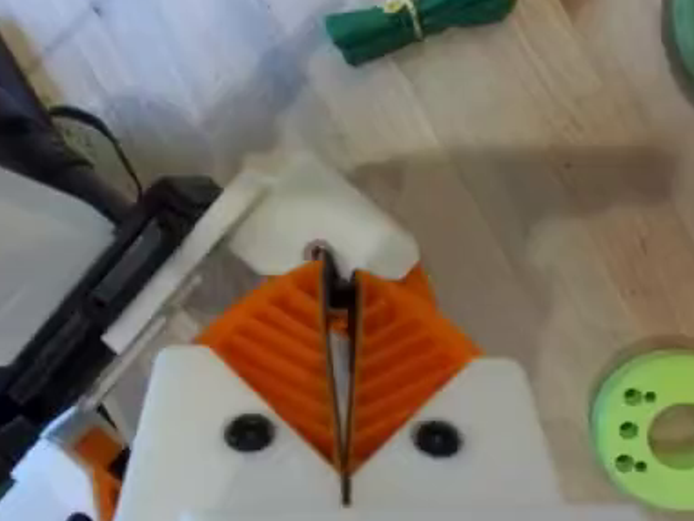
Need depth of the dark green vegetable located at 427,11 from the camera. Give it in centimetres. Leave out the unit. 34.9
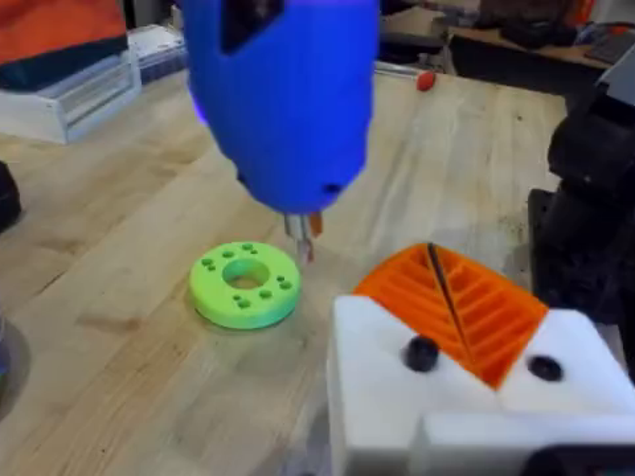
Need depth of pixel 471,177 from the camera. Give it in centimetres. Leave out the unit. 59.5
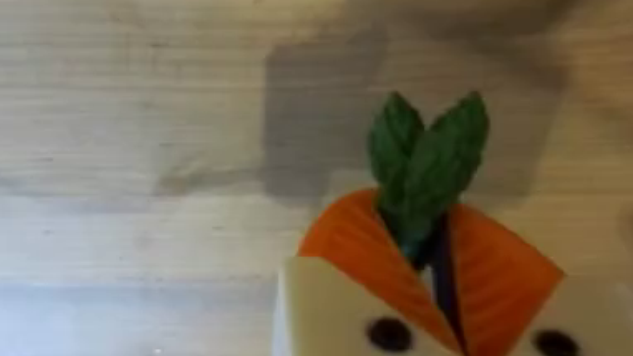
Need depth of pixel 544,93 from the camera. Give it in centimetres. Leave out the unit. 23.2
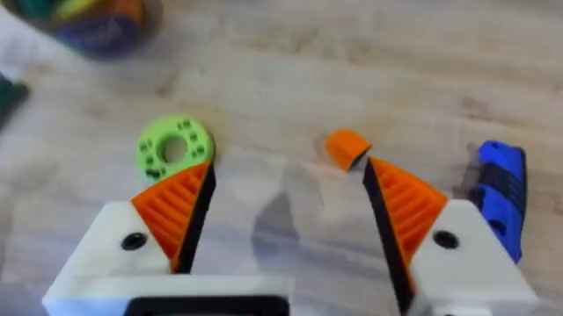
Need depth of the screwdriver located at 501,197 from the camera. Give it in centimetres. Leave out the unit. 31.6
